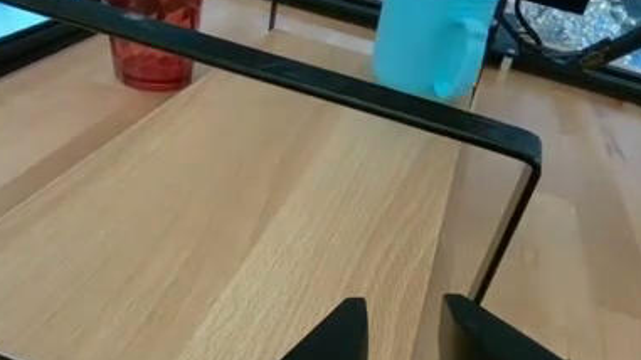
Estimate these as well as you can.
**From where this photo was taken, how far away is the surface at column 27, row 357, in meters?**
around 0.197 meters

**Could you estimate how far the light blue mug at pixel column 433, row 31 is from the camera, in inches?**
around 15.6 inches

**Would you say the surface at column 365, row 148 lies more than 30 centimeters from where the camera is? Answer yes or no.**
yes

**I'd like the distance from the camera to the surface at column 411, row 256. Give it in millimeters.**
around 284 millimeters

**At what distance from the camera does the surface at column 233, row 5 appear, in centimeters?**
around 71.9 centimeters

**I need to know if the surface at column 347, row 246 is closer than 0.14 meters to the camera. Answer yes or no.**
no

